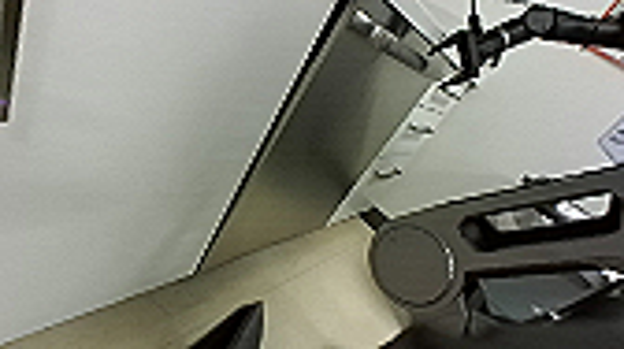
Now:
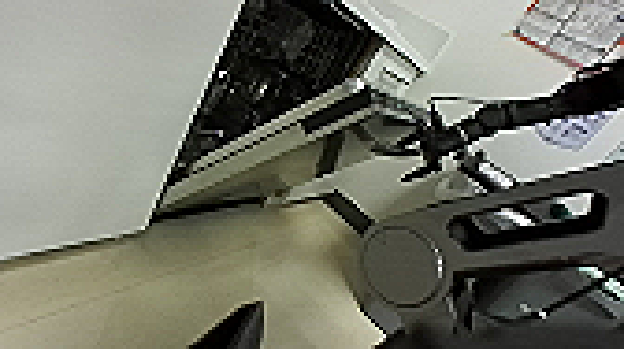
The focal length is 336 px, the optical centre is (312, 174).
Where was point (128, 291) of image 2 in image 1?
hidden
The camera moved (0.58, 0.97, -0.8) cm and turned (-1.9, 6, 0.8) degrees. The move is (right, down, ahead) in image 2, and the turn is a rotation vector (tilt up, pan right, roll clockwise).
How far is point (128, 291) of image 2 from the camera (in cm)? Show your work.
Same point in image 1: hidden, so can't triangulate
Depth ≈ 91.5 cm
